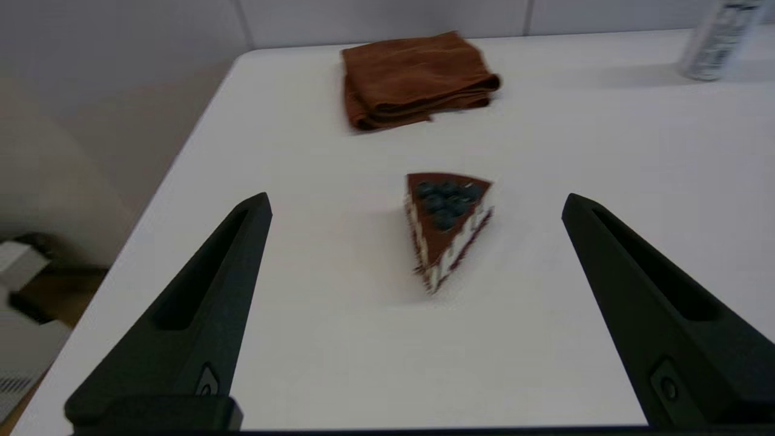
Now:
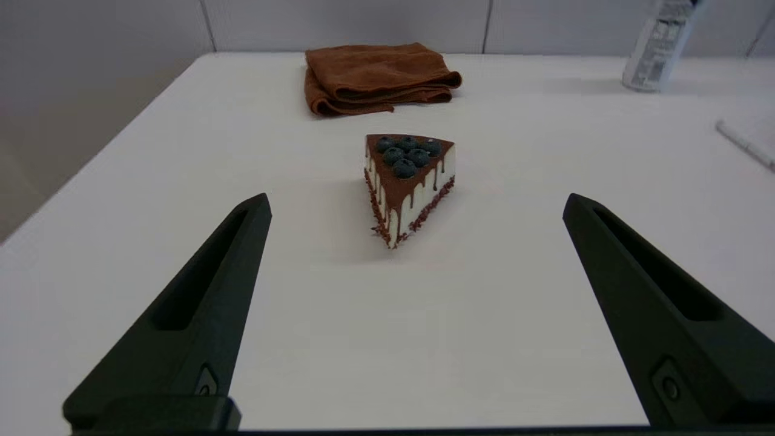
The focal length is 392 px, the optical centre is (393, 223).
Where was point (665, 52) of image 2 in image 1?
[731, 39]
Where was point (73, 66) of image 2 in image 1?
[124, 69]
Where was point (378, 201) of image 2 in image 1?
[419, 246]
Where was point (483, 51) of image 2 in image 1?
[526, 33]
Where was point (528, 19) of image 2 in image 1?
out of view
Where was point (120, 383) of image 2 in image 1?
on the gripper
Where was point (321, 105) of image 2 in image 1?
[361, 122]
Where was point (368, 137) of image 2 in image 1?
[409, 176]
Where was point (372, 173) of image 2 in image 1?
[413, 214]
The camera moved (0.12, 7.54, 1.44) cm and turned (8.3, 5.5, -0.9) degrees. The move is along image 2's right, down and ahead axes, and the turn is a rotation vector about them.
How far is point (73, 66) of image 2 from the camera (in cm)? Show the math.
Same point in image 1: (124, 69)
Lens distortion: small
Without the rotation = (124, 69) rotated by (-8.3, -5.5, 0.9) degrees = (82, 118)
Disparity in y = 118 - 66 = 52 px
Pixels from centre = 118 - 223 = -105 px
Depth = (focal length · move down - pixels from centre · move ahead) / disparity = (392 · 7.54 - (-105) · 1.44) / 52 = (2955.68 - (-151.2)) / 52 = 3106.88 / 52 = 59.7 cm
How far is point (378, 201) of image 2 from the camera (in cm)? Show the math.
Same point in image 1: (419, 246)
Lens distortion: small
Without the rotation = (419, 246) rotated by (-8.3, -5.5, 0.9) degrees = (381, 304)
Disparity in y = 304 - 201 = 103 px
Pixels from centre = 304 - 223 = 81 px
Depth = (focal length · move down - pixels from centre · move ahead) / disparity = (392 · 7.54 - 81 · 1.44) / 103 = (2955.68 - 116.64) / 103 = 2839.04 / 103 = 27.6 cm
